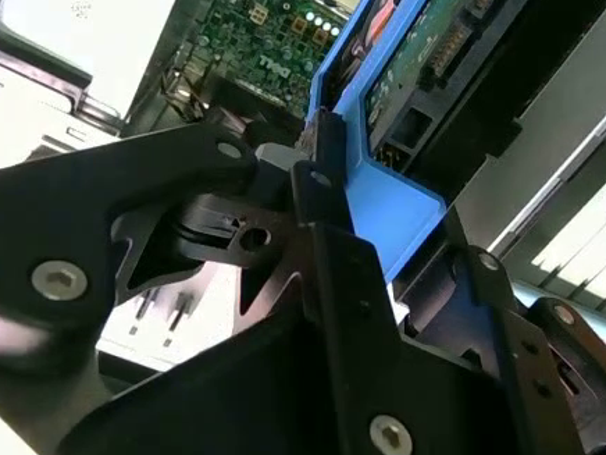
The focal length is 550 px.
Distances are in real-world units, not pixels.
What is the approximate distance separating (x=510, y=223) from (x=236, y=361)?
296mm

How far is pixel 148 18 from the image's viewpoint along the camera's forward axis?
0.282 m

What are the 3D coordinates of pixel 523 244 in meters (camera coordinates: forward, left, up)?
(0.336, -0.138, -0.010)

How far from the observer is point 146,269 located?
0.101 meters

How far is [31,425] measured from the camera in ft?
0.210

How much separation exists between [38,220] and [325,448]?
1.87 inches

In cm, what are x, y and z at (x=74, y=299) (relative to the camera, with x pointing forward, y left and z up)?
(6.8, 2.8, -0.9)

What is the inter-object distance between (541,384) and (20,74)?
294 mm

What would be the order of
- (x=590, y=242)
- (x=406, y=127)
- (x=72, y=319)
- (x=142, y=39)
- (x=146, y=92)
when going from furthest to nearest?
1. (x=590, y=242)
2. (x=146, y=92)
3. (x=142, y=39)
4. (x=406, y=127)
5. (x=72, y=319)

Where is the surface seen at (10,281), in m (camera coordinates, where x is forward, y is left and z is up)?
(0.066, 0.034, -0.006)

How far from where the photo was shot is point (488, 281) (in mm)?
116

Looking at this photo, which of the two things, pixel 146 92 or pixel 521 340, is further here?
pixel 146 92

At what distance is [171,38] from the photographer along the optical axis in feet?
1.152

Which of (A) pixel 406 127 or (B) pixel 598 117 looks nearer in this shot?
(A) pixel 406 127

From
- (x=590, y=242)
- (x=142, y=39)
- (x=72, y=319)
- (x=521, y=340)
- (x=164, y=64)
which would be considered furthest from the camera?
(x=590, y=242)

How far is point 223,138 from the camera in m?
0.111

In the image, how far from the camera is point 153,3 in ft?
0.909

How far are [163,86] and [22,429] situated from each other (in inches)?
13.55

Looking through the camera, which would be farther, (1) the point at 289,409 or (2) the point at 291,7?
(2) the point at 291,7

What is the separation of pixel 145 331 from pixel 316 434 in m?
0.591

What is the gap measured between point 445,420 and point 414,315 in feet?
0.165

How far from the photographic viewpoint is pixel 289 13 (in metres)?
0.411

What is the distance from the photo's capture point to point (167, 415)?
0.063 metres
